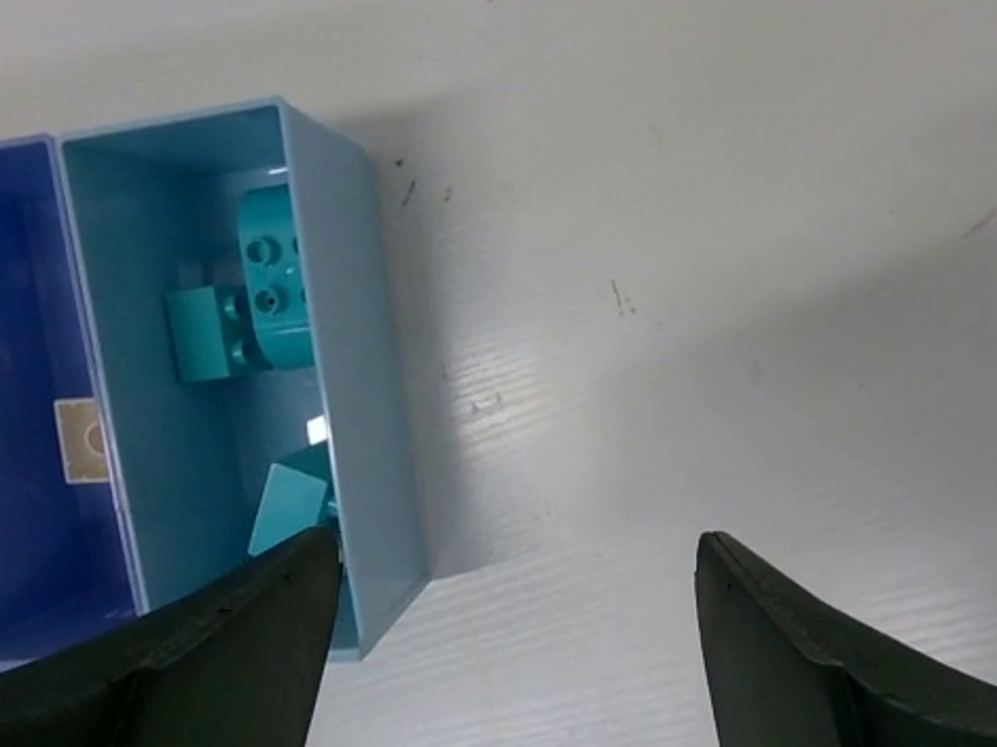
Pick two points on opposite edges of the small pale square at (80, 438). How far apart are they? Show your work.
Actual size ≈ 3.2 cm
Edges: (74, 397), (88, 483)
Size in the image = √((88 - 74)² + (483 - 397)²) = 87 px
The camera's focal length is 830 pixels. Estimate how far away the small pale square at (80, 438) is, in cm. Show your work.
Depth = focal length · actual size / size in the image = 830 · 3.2 / 87 = 30.5 cm
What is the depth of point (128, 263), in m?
0.27
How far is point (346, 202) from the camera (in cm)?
27.6
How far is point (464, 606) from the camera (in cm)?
32.4
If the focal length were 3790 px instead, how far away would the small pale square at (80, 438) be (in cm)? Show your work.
Depth = focal length · actual size / size in the image = 3790 · 3.2 / 87 = 139.4 cm
